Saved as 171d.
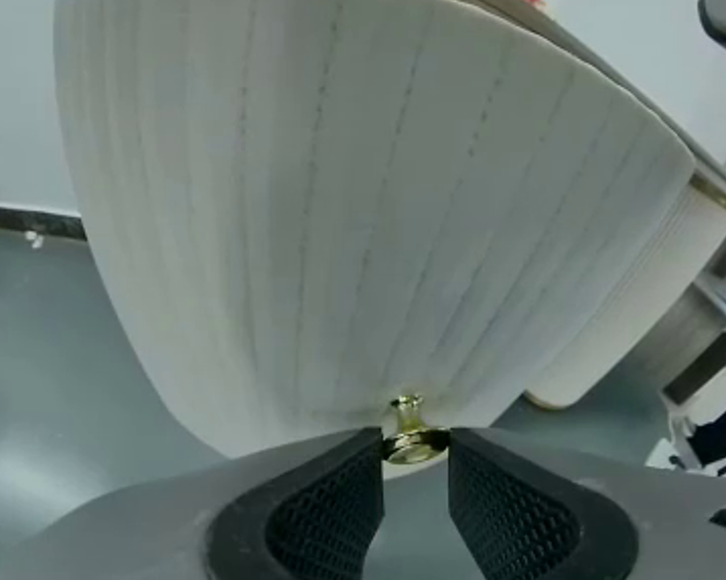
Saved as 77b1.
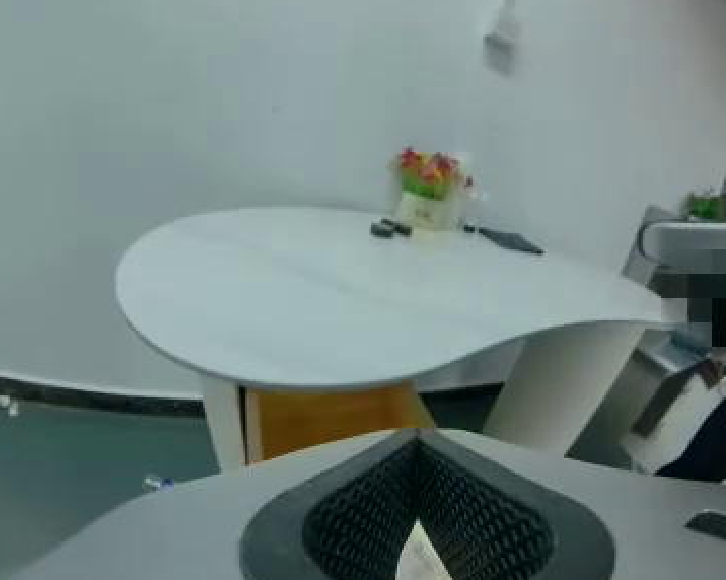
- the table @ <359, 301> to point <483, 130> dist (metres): 0.68
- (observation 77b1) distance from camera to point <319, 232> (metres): 0.56
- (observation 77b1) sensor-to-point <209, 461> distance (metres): 0.86
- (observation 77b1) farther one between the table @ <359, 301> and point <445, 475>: table @ <359, 301>
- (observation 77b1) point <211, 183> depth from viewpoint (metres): 0.68
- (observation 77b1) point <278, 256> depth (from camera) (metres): 0.43
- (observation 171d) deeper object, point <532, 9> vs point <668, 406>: point <668, 406>
